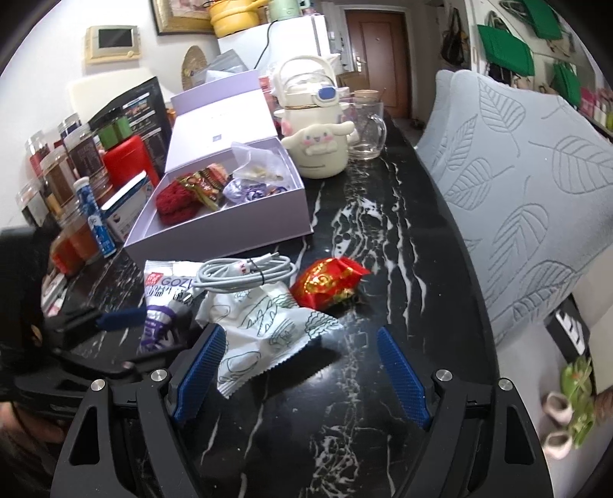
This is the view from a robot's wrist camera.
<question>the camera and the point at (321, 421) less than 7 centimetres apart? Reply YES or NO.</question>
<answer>NO</answer>
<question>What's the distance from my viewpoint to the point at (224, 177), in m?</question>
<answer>0.332 metres</answer>
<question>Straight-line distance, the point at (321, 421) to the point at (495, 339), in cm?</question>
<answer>25.8 centimetres</answer>
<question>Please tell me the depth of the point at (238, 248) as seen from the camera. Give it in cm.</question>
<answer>26.0 centimetres</answer>
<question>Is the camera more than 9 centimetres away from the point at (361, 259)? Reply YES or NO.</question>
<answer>YES</answer>
